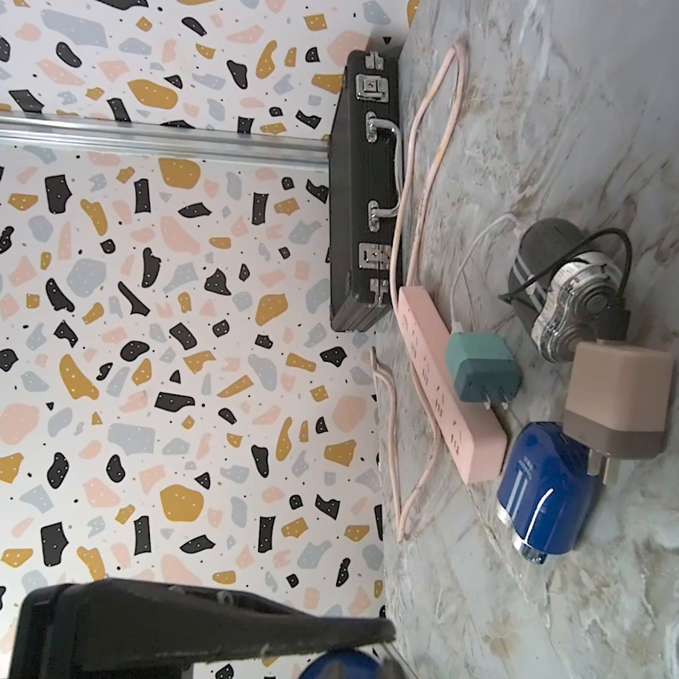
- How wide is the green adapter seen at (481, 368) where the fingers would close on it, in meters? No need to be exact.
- About 0.05 meters across.
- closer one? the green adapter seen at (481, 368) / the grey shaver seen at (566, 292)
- The grey shaver is closer to the camera.
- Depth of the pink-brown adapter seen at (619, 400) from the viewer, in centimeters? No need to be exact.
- It's about 21 centimeters away.
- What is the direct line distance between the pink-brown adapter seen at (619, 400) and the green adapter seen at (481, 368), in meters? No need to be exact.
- Somewhere around 0.13 meters.
